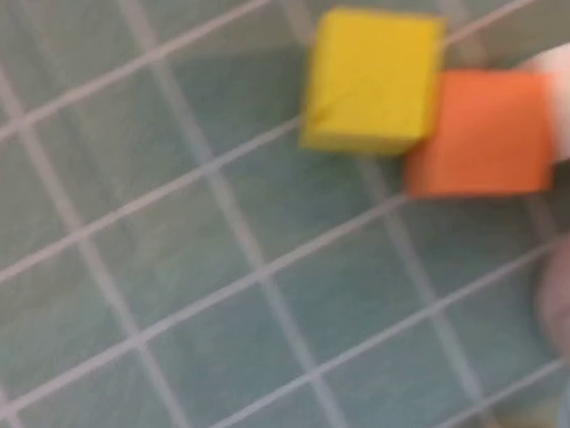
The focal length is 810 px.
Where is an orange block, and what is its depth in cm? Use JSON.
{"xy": [488, 145], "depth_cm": 25.3}
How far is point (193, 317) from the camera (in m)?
0.286
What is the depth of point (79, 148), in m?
0.280
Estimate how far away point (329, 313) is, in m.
0.291
